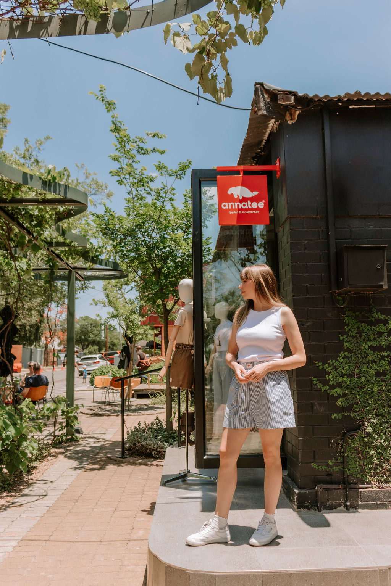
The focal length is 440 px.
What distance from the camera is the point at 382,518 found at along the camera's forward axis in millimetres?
2951

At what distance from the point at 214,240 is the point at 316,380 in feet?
4.94

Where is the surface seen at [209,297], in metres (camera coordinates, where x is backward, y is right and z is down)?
(-3.87, 0.12, 0.04)

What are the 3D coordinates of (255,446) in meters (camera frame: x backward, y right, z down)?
(-3.75, 0.51, 1.33)

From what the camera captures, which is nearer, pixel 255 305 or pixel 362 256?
pixel 255 305

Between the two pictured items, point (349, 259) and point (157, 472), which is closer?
point (349, 259)

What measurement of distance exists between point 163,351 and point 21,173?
23.5 metres

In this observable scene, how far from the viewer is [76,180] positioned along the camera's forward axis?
17.4 metres

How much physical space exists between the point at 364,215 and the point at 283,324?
54.4 inches

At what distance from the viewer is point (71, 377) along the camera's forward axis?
7785 mm

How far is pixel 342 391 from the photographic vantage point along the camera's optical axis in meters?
3.23

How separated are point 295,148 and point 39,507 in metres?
4.24

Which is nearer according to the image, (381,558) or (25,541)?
(381,558)

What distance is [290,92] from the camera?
10.5 ft

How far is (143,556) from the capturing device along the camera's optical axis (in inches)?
130

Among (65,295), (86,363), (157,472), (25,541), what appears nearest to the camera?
(25,541)

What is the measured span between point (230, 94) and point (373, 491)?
9.40 feet

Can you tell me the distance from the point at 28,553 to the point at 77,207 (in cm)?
405

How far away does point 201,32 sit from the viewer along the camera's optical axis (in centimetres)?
237

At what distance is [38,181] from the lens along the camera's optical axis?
15.9ft

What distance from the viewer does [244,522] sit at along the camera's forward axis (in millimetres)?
2922

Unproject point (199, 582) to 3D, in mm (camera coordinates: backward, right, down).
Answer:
(-2201, 20, 1464)

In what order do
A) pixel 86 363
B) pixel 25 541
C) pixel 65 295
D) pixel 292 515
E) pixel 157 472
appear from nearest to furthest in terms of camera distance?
pixel 292 515 < pixel 25 541 < pixel 157 472 < pixel 65 295 < pixel 86 363
